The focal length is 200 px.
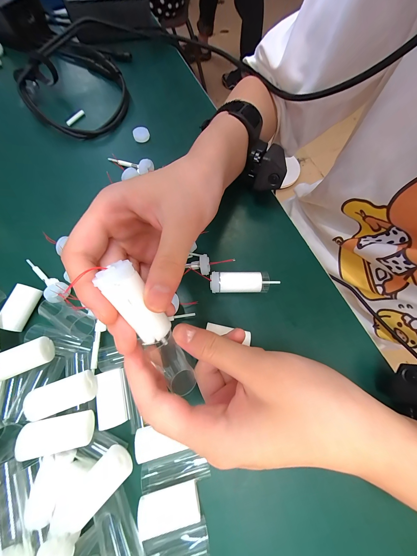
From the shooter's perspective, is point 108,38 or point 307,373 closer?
point 307,373

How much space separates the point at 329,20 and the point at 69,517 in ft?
1.321

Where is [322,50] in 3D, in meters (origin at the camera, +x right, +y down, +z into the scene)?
(0.098, -0.196, 0.176)

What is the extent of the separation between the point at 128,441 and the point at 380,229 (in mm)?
352

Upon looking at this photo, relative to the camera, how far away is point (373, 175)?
0.216 metres

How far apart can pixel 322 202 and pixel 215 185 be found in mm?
242

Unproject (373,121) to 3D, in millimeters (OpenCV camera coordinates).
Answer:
(157, -148, 194)

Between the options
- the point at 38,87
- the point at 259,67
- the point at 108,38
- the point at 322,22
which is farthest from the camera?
the point at 108,38

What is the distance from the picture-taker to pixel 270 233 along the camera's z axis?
0.773 ft

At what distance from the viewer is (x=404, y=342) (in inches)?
10.45

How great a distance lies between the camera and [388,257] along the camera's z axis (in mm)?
224

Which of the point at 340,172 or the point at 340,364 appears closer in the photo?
the point at 340,364

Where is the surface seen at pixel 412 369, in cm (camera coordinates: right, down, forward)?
(16.3, 7.3, 16.3)

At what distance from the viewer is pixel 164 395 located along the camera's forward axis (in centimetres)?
11.0

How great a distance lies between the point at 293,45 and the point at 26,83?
340mm

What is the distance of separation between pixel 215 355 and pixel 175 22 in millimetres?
1817

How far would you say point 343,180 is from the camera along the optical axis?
0.821 feet

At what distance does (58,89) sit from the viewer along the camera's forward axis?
294 mm

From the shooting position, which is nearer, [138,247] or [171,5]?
[138,247]

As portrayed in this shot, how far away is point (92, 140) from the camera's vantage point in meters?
0.278

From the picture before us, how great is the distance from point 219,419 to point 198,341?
0.040 metres

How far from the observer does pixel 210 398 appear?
0.446ft

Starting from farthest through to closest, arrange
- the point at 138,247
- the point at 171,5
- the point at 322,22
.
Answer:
the point at 171,5
the point at 322,22
the point at 138,247
